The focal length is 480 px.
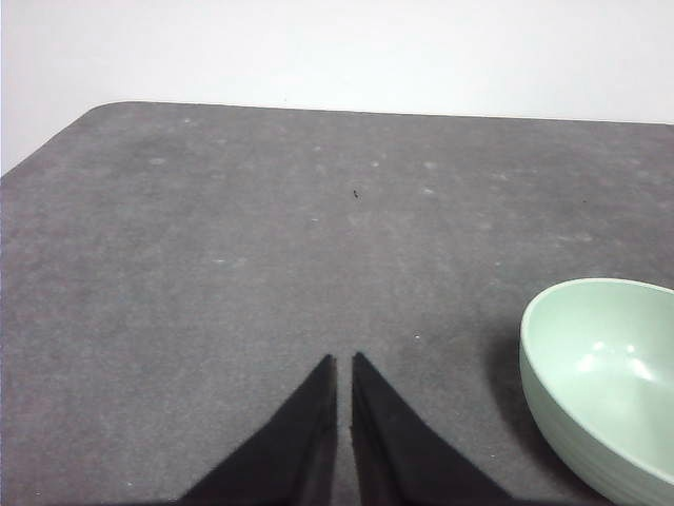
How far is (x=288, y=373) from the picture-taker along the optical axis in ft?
0.904

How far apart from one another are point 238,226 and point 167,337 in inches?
5.61

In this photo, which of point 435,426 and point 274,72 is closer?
point 435,426

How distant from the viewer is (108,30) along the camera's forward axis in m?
0.639

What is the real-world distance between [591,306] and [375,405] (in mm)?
224

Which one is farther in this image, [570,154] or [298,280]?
[570,154]

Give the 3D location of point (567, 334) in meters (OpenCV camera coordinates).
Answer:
(0.125, 0.046, 0.270)

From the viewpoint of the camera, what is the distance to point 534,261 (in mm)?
394

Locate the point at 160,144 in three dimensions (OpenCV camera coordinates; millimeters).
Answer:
(-215, -127, 561)

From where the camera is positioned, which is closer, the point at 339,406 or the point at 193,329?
the point at 339,406

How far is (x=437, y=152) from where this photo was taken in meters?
0.596

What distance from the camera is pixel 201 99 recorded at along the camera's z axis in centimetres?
69.9

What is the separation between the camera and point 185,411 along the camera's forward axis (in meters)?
0.250

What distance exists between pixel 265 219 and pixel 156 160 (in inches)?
7.03

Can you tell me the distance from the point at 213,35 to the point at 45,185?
0.322 m

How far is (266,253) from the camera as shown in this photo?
1.249 ft

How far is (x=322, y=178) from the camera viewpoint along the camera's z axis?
509 millimetres

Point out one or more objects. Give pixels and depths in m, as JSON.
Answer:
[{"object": "green bowl", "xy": [602, 385], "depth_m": 0.273}]
